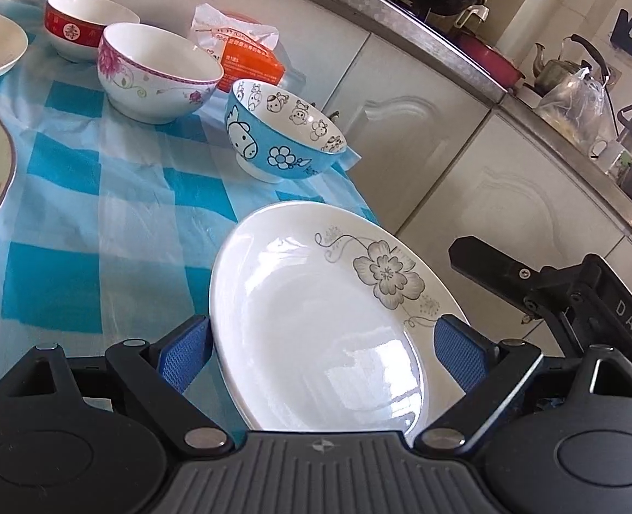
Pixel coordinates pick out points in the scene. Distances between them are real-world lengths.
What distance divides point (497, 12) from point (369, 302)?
115.4 cm

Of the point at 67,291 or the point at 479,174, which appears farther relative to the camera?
the point at 479,174

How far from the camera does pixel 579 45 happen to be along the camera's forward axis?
810 mm

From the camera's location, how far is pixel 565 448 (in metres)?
0.053

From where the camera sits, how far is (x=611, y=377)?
0.075 metres

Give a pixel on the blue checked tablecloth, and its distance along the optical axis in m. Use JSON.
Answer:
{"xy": [93, 182], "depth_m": 0.238}

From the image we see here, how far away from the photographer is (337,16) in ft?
1.668

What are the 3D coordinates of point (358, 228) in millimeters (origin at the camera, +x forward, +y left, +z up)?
(243, -25, 17)

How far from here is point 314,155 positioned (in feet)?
1.043

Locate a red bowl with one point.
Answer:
(83, 19)

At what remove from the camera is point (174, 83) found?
0.924ft

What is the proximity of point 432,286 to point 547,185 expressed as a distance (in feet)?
2.047

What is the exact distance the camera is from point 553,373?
0.084 m

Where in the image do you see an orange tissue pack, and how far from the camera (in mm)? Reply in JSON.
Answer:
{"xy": [245, 52], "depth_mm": 417}

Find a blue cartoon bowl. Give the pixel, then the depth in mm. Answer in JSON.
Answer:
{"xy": [284, 139], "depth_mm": 302}

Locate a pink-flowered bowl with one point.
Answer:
(154, 68)

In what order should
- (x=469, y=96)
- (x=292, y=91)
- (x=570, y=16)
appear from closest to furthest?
(x=292, y=91)
(x=469, y=96)
(x=570, y=16)

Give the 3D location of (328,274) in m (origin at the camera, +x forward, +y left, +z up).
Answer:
(0.230, -0.007, -0.010)

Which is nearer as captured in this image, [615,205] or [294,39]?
[294,39]

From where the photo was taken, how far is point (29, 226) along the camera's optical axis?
18.5cm

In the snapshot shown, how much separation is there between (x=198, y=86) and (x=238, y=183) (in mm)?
89

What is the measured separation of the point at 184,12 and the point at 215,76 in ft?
0.541
